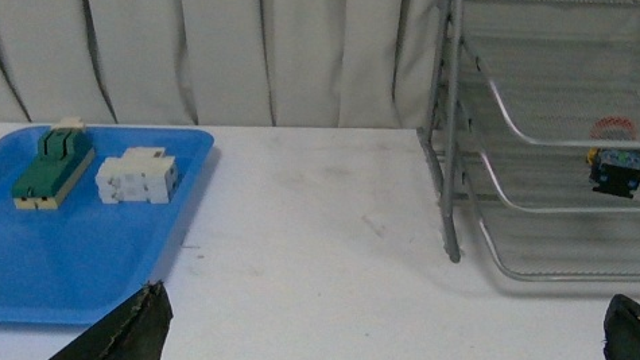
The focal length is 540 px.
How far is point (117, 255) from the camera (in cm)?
50.6
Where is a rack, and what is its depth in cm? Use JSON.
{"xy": [452, 115], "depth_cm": 49.8}
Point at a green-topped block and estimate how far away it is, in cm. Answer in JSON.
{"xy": [51, 170], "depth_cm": 57.2}
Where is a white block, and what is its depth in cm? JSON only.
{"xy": [138, 178], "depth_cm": 55.6}
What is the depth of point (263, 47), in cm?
67.3
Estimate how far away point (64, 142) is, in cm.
60.2
